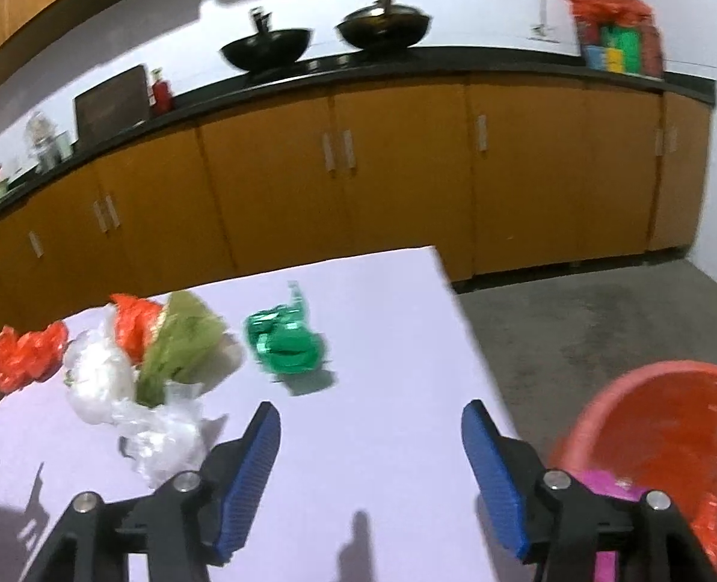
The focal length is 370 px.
3D distance between the point at (136, 166) and the point at (441, 234)	98 centimeters.
shiny green wrapper in frame	Yes.
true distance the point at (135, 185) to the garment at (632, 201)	Not in this picture.
white plastic bag position in the image	(101, 377)
